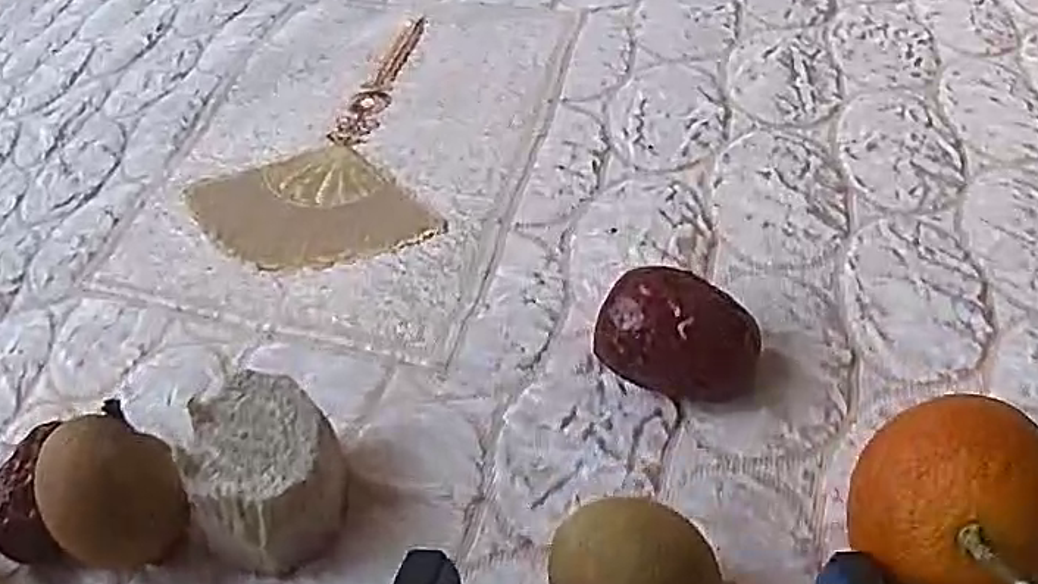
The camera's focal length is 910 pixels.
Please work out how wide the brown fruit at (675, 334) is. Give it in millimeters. 28mm
